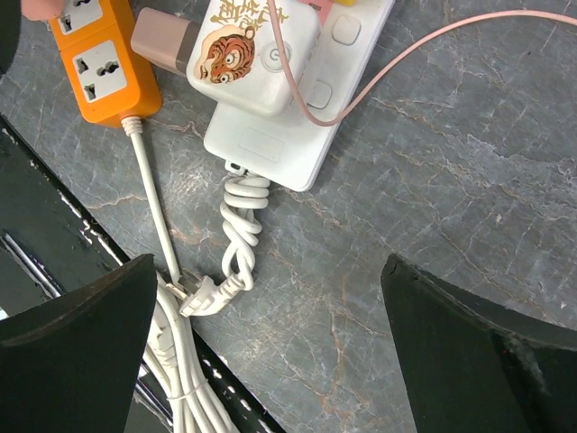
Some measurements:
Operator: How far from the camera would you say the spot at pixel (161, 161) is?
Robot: Measured from the camera, the spot at pixel (161, 161) is 29.6 cm away.
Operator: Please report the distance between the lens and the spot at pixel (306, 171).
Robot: From the viewpoint of this photo, the spot at pixel (306, 171) is 25.2 cm away.
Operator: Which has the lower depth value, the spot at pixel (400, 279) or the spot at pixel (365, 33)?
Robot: From the camera's viewpoint, the closer of the spot at pixel (400, 279) and the spot at pixel (365, 33) is the spot at pixel (400, 279).
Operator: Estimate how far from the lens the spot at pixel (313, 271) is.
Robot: The camera depth at the spot at pixel (313, 271) is 29.0 cm.
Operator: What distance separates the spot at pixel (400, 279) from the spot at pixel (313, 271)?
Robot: A straight line from the spot at pixel (400, 279) to the spot at pixel (313, 271) would be 16.2 cm long.
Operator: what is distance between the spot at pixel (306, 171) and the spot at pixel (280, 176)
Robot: From the spot at pixel (306, 171) to the spot at pixel (280, 176) it is 1.7 cm.
